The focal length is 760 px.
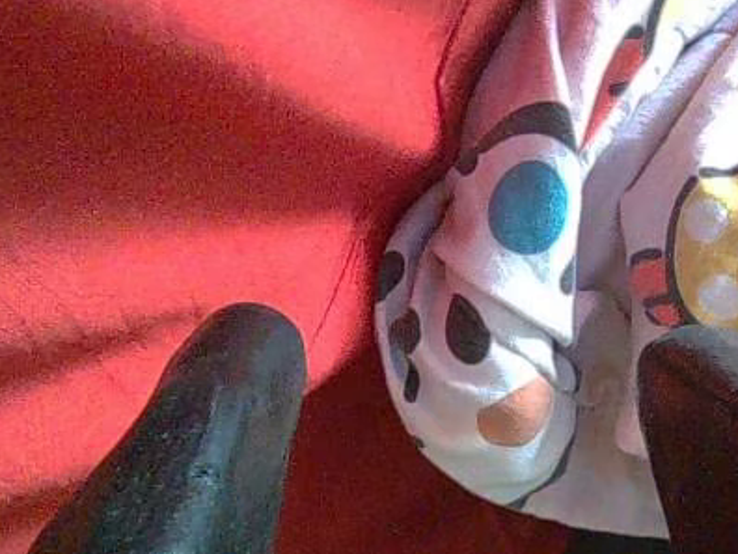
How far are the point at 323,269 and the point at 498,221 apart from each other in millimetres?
58

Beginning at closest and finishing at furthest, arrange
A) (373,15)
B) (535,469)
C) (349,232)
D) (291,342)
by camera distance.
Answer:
(291,342), (373,15), (349,232), (535,469)

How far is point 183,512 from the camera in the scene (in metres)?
0.062

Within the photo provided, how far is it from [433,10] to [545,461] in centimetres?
15.8

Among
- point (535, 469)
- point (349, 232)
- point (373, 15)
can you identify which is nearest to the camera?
point (373, 15)

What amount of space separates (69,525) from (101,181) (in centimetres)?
6.8

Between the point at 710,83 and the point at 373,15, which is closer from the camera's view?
the point at 373,15

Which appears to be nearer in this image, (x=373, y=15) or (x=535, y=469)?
(x=373, y=15)

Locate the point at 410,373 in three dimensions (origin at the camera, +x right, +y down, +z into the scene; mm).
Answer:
(14, 33, 255)

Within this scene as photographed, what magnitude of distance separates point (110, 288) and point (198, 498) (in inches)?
3.20

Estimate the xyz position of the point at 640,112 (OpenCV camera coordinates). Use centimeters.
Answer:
(9.3, -5.7, 25.4)

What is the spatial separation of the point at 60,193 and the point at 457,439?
0.171 metres

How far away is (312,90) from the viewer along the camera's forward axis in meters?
0.152

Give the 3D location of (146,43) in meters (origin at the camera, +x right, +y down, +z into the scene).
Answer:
(-0.031, -0.032, 0.106)

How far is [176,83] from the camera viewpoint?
0.116 meters

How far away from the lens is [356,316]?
0.835 ft

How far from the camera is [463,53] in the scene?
0.239m

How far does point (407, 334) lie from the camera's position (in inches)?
10.06

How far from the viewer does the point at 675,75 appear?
25.7cm

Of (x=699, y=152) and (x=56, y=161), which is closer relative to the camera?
(x=56, y=161)

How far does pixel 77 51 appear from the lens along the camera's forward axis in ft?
0.325

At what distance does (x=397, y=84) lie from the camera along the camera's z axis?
7.54 inches

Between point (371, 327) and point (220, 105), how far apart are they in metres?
0.150
